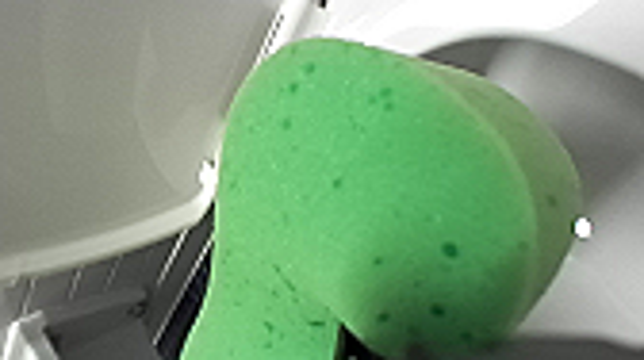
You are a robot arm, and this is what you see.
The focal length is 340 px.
How far is point (277, 40) to point (197, 170)? Report lengths in centimeters. Tell me briefly.
Roughly 13.1 cm.

Which sits further from the lens, point (197, 170) or point (277, 40)? Tell me briefly.
Point (197, 170).

From where this photo was taken, how far away is point (189, 151)? Report lengths in centimeters. Tell me briefly.
The depth is 28.6 cm.

Tell me the distance between point (231, 82) and point (189, 151). Report lengths in centimeters. Tell me briefly.
The distance is about 7.0 cm.

